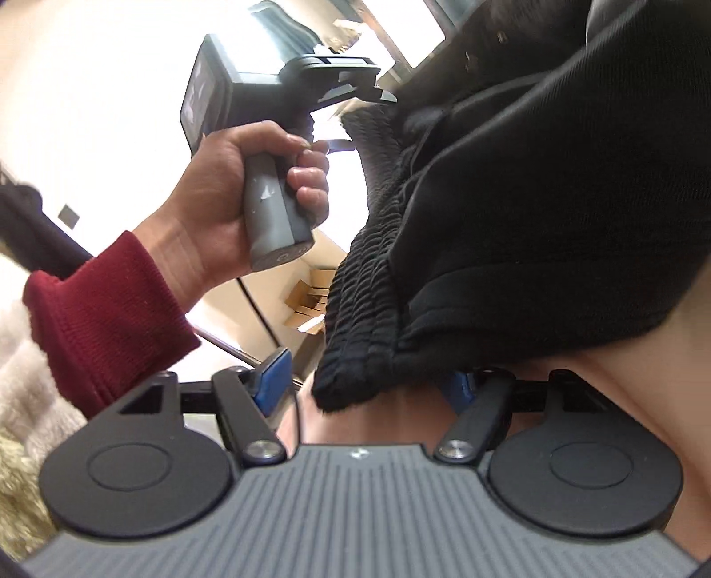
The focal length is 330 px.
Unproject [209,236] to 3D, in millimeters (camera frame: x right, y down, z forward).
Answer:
(-106, -29, 213)

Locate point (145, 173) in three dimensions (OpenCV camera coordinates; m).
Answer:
(-0.975, -0.467, 1.208)

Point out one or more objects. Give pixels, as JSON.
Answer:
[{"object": "waistband", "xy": [360, 311]}, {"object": "black garment", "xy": [556, 187]}]

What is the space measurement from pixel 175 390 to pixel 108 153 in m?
1.584

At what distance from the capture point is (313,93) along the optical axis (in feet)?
0.842

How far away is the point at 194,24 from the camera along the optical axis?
1.099 metres

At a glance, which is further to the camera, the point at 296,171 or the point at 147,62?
the point at 147,62

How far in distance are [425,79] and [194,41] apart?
1.495 m

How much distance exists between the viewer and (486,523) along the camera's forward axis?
3.9cm

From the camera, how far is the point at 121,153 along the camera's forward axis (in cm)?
111.3

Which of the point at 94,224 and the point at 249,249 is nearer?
the point at 249,249

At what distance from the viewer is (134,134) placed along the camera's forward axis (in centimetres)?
112.6

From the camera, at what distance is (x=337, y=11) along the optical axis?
1.460 m

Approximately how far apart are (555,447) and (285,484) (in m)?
0.052

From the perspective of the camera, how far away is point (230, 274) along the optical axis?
226mm

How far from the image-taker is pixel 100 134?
1.024 m

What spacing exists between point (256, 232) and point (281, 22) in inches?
64.33

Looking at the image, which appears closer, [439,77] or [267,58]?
[439,77]
